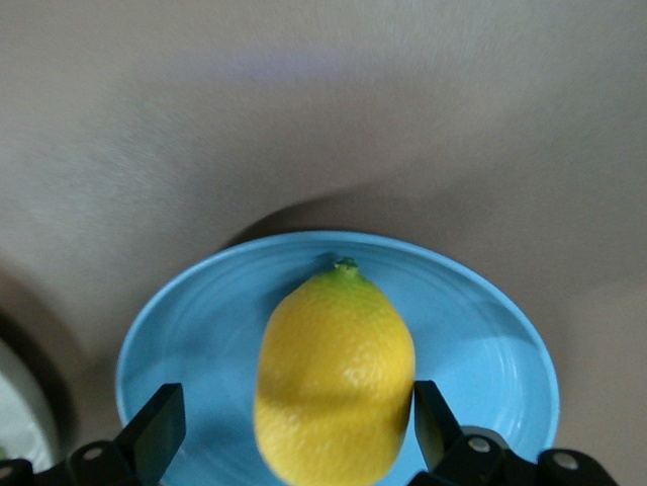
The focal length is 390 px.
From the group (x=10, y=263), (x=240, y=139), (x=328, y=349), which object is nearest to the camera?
(x=328, y=349)

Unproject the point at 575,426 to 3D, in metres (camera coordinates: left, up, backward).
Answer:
(-0.131, -0.095, -0.203)

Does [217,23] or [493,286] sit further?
[493,286]

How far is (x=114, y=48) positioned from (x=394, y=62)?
10.4 cm

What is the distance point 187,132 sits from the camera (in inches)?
6.12

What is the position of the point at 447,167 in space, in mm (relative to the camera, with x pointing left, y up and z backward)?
(-48, 30, -153)

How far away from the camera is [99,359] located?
0.21 metres

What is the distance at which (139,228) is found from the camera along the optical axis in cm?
17.5

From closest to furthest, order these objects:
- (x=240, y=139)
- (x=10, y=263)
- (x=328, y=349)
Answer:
(x=328, y=349) < (x=240, y=139) < (x=10, y=263)

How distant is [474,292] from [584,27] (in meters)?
0.10

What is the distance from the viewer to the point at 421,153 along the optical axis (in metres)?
0.15

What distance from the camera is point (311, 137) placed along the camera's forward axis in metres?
0.15

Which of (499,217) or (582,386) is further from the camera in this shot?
(582,386)

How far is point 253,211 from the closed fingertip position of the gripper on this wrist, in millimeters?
77

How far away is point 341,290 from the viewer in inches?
5.65

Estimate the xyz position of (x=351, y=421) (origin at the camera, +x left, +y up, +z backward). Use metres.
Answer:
(-0.008, -0.058, -0.127)

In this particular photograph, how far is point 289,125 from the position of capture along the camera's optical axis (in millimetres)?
151

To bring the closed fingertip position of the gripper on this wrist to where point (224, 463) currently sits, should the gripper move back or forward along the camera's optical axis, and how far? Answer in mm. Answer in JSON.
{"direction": "forward", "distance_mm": 52}

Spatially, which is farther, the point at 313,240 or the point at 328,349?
the point at 313,240

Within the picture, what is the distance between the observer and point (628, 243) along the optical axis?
6.29 inches

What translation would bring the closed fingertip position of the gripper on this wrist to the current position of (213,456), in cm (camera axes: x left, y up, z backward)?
(5.1, -5.7, -5.0)

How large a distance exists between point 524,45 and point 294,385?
14.0 cm

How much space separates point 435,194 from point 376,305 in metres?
0.05

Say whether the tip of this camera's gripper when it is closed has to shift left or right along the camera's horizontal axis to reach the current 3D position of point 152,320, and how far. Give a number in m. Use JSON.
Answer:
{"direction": "left", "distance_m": 0.065}

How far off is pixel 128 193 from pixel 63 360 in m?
0.11

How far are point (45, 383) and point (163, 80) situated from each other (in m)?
0.19

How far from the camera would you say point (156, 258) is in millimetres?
181
